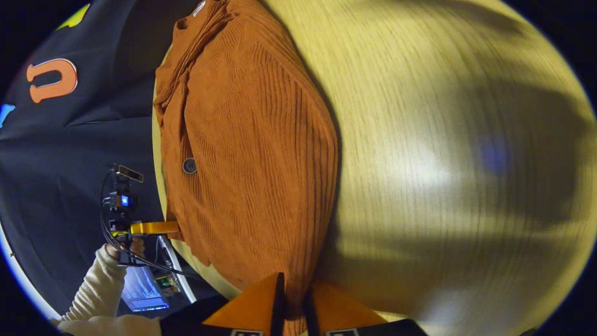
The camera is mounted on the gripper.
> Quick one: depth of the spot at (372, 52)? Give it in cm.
Around 8.8 cm.
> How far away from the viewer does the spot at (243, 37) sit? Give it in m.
Around 0.154 m.
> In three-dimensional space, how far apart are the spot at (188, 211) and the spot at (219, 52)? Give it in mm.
Around 238 mm.
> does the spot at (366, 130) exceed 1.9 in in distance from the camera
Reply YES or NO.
YES.
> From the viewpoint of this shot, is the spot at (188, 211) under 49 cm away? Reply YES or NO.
YES.
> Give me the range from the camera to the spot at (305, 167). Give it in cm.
Around 10.5 cm.
